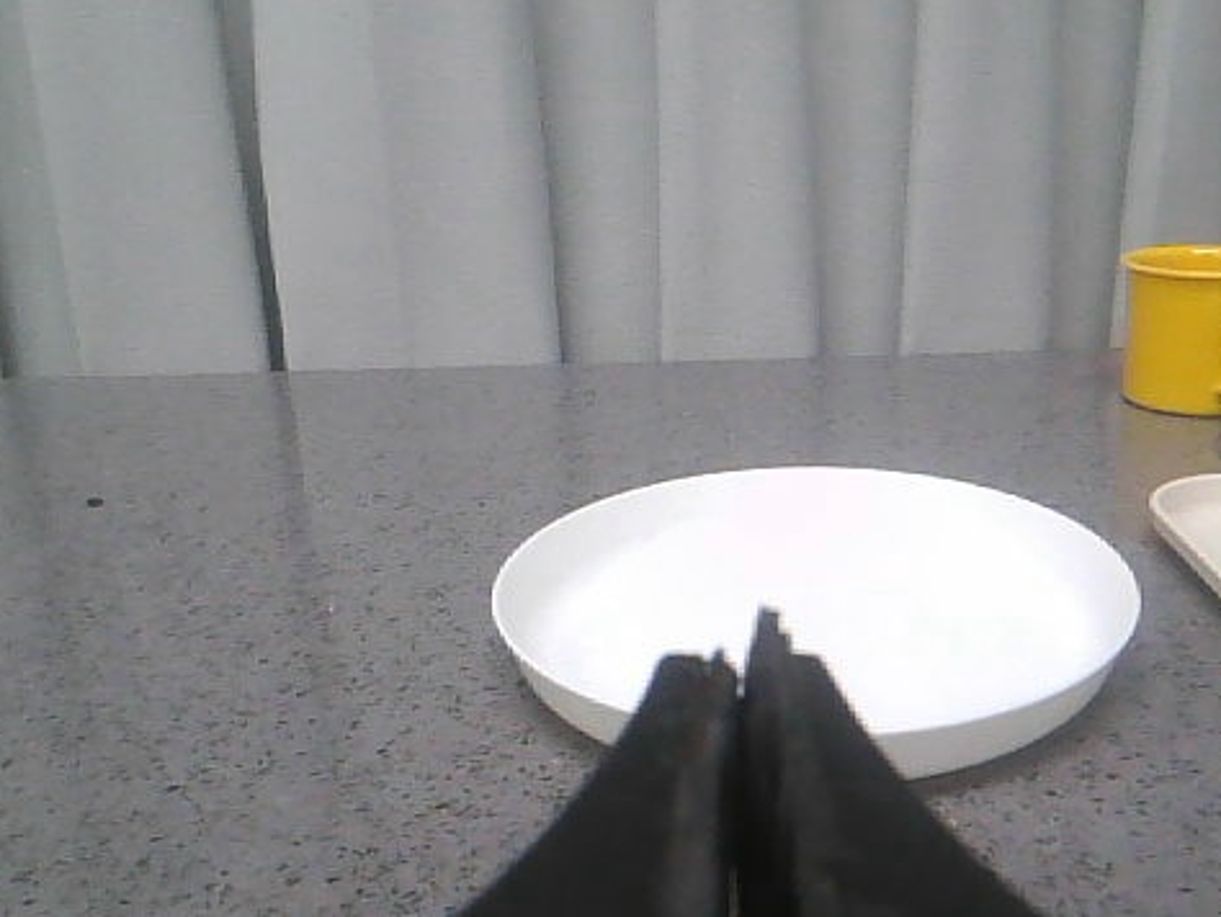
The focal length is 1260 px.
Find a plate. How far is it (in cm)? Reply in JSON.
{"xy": [964, 614], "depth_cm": 38.8}
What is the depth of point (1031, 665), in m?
0.35
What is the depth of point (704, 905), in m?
0.08
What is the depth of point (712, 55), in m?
0.66
